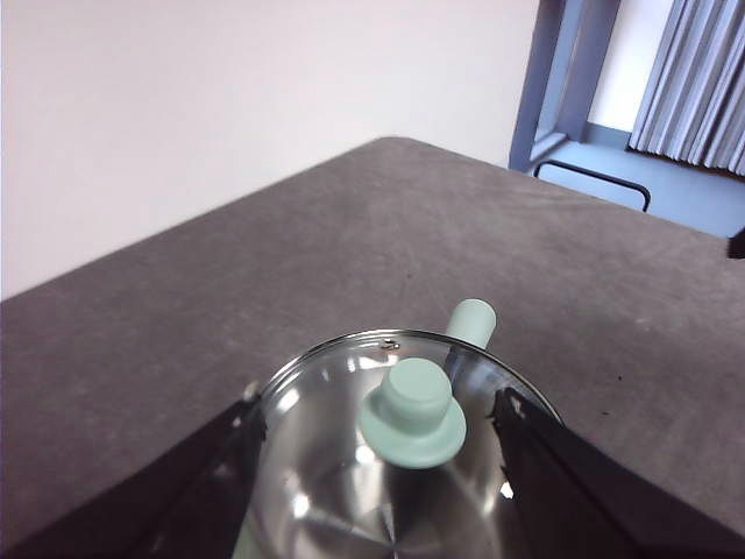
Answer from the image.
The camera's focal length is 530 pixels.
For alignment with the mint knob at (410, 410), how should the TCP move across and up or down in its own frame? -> 1.2 cm to the right and 5.9 cm down
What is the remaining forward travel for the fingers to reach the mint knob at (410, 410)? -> 7.6 cm
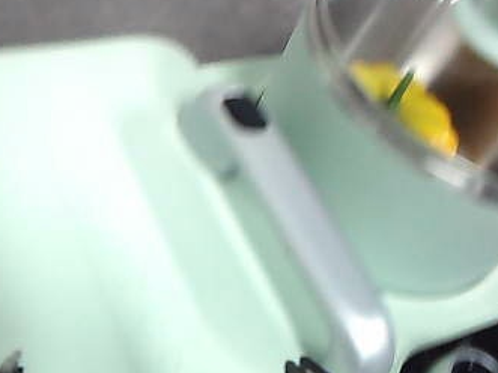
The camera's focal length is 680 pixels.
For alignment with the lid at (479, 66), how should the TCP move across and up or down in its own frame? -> 14.0 cm to the right and 2.9 cm up
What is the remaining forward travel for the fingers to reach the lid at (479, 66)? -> 19.0 cm
